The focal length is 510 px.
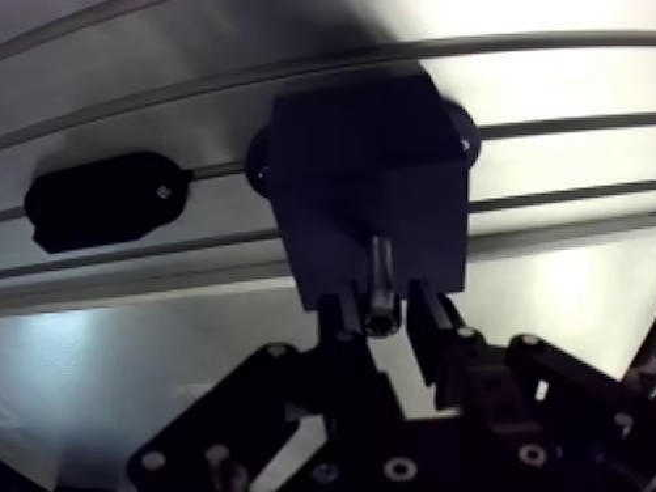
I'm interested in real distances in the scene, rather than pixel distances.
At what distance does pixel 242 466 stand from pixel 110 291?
251 mm

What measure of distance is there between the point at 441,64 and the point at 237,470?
0.194 meters

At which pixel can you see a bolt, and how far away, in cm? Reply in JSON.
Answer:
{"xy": [380, 278], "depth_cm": 18.0}

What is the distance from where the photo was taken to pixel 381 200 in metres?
0.184

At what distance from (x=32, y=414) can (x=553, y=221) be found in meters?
0.520

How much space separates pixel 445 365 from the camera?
0.437ft

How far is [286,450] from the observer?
480 millimetres

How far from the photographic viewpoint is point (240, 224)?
0.935 feet

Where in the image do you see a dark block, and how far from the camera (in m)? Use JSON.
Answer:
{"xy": [364, 170], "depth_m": 0.177}

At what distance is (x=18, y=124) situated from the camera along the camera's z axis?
9.00 inches

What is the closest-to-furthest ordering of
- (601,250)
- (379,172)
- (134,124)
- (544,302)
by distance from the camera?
1. (379,172)
2. (134,124)
3. (601,250)
4. (544,302)

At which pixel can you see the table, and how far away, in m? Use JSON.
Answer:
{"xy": [580, 80], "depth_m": 0.222}

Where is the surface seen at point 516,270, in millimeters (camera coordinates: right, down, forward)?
(120, 15, 304)

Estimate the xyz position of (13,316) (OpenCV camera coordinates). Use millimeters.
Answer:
(-237, 53, 324)

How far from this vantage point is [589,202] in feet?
0.916

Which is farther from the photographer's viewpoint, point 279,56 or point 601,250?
point 601,250

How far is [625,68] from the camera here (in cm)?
21.6

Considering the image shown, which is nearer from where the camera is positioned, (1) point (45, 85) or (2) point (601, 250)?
(1) point (45, 85)

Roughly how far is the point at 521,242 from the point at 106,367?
329mm

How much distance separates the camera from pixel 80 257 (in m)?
0.300
